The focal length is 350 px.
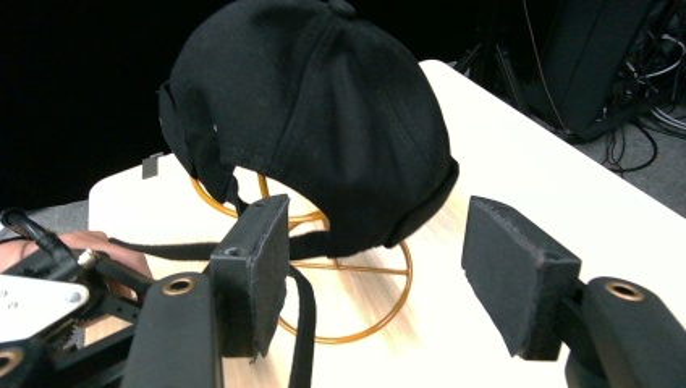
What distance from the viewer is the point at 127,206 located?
47.4cm

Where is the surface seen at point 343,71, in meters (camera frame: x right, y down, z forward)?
(0.001, -0.061, 0.177)

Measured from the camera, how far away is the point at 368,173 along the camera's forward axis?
0.590ft

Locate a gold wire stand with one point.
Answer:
[356,298]

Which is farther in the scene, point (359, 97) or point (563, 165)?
point (563, 165)

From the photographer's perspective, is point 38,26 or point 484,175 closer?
point 484,175

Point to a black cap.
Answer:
(324, 122)

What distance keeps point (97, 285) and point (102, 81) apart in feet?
3.077

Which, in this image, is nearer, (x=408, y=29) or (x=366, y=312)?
(x=366, y=312)

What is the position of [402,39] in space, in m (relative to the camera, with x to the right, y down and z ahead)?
(0.220, -0.569, 1.294)

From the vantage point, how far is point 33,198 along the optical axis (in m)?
1.080

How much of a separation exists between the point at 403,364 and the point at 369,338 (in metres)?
0.037

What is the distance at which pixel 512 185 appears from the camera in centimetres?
42.5

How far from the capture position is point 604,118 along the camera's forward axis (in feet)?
4.255

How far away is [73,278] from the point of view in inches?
8.55

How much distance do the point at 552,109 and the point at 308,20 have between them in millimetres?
1467

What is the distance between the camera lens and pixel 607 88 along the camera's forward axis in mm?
1156

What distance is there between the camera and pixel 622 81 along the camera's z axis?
1.254 metres

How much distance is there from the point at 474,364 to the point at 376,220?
0.631 feet
